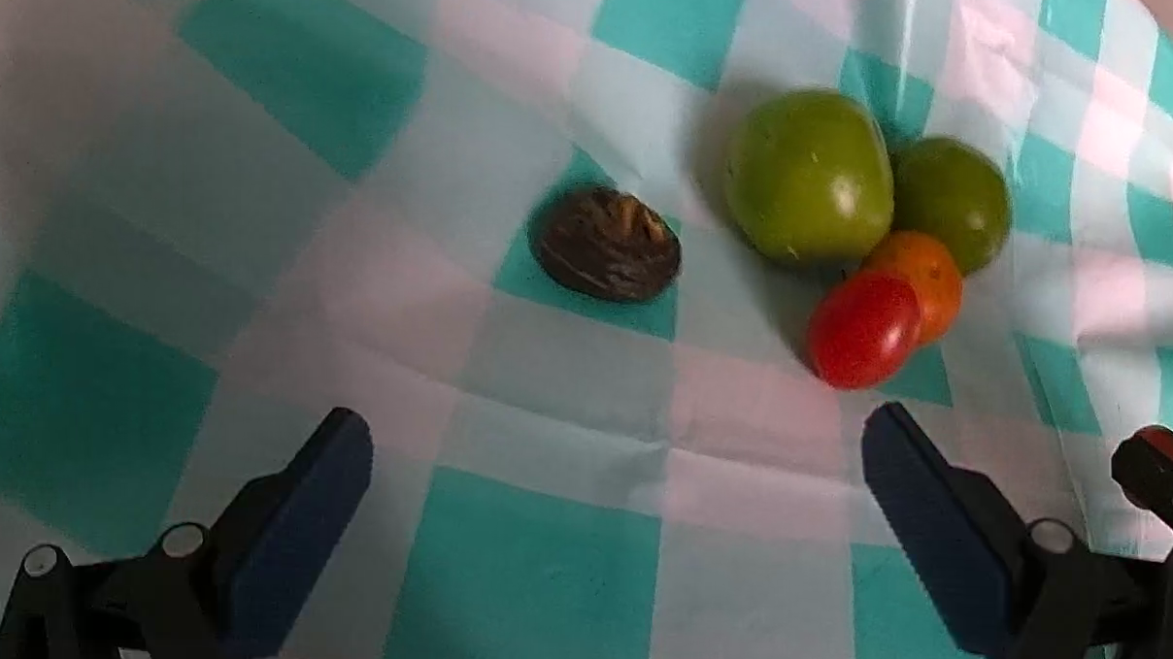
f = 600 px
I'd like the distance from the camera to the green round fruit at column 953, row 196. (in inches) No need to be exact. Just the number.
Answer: 8
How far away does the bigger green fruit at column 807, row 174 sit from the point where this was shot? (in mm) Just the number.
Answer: 184
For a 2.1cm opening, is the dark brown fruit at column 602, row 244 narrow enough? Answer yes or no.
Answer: No.
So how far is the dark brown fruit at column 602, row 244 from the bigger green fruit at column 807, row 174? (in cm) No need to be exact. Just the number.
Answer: 7
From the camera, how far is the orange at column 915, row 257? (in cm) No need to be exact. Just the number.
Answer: 19
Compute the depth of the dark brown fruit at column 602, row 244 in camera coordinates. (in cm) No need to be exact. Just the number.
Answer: 17
